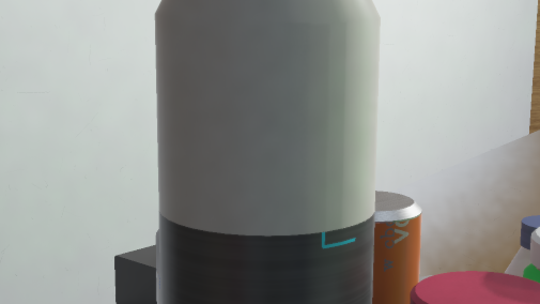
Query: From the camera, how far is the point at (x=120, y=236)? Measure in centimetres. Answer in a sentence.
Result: The depth is 111.5 centimetres.
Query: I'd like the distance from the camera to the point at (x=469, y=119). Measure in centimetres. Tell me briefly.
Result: About 193.1 centimetres from the camera.
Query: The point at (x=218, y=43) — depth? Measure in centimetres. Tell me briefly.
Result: Roughly 35.3 centimetres.
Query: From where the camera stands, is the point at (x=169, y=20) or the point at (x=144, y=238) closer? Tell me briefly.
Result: Going with the point at (x=169, y=20).
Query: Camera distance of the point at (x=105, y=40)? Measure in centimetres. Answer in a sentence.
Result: It's 106.2 centimetres away.
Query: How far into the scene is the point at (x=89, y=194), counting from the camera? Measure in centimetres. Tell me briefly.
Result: About 106.7 centimetres from the camera.
